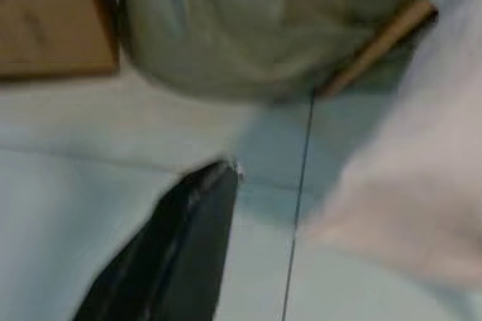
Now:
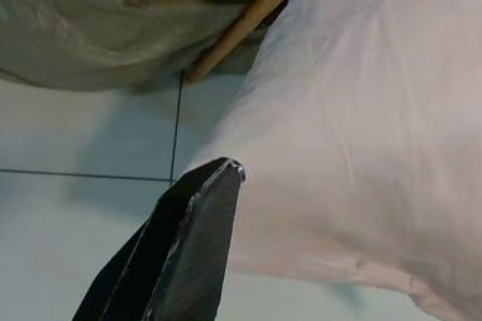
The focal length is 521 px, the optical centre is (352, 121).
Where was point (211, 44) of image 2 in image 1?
[345, 64]
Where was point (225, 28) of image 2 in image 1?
[360, 49]
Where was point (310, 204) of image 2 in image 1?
[456, 205]
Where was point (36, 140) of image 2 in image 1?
[189, 145]
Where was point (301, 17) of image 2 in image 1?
[454, 31]
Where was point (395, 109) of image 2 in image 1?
out of view
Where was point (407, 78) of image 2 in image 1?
out of view
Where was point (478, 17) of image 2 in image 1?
out of view
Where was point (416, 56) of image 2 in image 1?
out of view
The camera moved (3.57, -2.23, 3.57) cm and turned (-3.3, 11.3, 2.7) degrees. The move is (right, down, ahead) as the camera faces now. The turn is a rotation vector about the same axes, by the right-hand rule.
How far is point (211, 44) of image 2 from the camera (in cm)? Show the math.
Match in image 1: (345, 64)
Lens distortion: small
Corrected for the turn = (345, 64) rotated by (3.3, -11.3, -2.7) degrees = (237, 35)
Disparity in x = 237 - 211 = 26 px
Pixels from centre = 237 - 352 = -115 px
Depth = (focal length * move right - pixels from centre * move ahead) / disparity = (521 * 3.57 - (-115) * 3.57) / 26 = (1859.97 - (-410.55)) / 26 = 2270.52 / 26 = 87.3 cm
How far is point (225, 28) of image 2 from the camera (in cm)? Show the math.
Match in image 1: (360, 49)
Lens distortion: small
Corrected for the turn = (360, 49) rotated by (3.3, -11.3, -2.7) degrees = (252, 19)
Disparity in x = 252 - 225 = 27 px
Pixels from centre = 252 - 352 = -100 px
Depth = (focal length * move right - pixels from centre * move ahead) / disparity = (521 * 3.57 - (-100) * 3.57) / 27 = (1859.97 - (-357)) / 27 = 2216.97 / 27 = 82.1 cm
